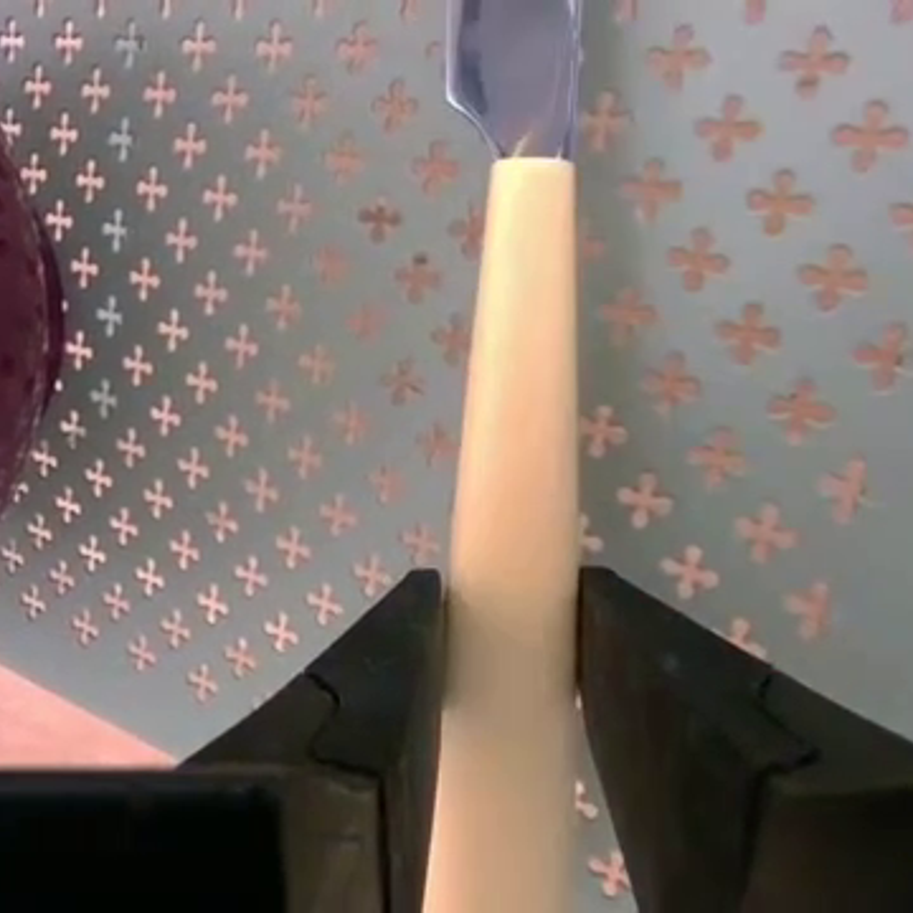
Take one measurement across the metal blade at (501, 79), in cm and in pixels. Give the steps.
Real size: about 1.8 cm
Endpoints: (447, 79), (576, 79)
Apparent size = 576 - 447 = 129 px
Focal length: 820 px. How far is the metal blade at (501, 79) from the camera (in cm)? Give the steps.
Depth = focal length * real size / apparent size = 820 * 1.8 / 129 = 11.4 cm
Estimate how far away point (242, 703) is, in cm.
15.5
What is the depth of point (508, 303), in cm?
10.3
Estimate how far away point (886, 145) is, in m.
0.093
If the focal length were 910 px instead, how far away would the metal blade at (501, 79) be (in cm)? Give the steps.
Depth = focal length * real size / apparent size = 910 * 1.8 / 129 = 12.7 cm
